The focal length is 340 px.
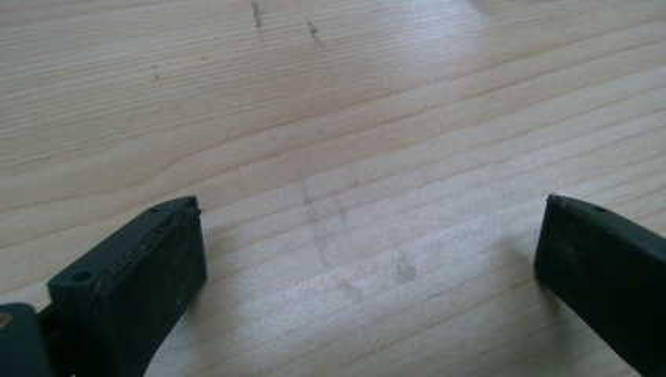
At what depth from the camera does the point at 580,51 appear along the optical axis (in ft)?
0.43

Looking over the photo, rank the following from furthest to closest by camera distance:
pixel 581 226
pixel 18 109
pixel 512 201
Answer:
pixel 18 109
pixel 512 201
pixel 581 226

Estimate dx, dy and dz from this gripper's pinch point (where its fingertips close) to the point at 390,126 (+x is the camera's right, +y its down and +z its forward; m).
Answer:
(0.010, -0.029, 0.004)

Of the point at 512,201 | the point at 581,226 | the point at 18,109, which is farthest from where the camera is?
the point at 18,109

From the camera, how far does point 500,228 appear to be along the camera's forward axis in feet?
0.33

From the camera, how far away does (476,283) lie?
0.09 metres

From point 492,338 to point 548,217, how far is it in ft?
0.11

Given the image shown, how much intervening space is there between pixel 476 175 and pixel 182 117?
103 mm

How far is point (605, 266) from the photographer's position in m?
0.07

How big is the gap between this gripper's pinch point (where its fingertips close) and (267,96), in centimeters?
5.4

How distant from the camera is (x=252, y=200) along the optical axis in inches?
4.17

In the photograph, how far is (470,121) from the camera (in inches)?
4.63

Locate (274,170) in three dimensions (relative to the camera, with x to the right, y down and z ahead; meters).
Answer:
(-0.019, -0.006, 0.111)

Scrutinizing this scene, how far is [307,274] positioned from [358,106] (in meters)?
0.06

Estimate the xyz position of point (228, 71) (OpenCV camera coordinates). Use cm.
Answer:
(-4.0, -4.5, 13.1)

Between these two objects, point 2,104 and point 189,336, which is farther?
point 2,104

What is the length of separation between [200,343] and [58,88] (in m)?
0.11

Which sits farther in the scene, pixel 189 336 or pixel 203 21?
pixel 203 21

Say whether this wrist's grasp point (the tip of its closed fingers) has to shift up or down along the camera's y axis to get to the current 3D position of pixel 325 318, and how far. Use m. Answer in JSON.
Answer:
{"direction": "down", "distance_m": 0.027}

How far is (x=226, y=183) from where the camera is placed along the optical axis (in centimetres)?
10.9

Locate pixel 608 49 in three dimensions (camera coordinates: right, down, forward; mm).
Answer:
(107, -54, 132)

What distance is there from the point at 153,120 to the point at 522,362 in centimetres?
13.5

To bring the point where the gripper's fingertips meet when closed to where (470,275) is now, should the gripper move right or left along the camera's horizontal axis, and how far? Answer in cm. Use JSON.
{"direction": "right", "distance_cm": 2.8}

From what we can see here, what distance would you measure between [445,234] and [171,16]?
14.4 cm

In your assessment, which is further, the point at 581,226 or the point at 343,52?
the point at 343,52

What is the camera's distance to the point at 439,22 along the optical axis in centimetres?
14.1

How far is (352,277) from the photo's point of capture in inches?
3.72
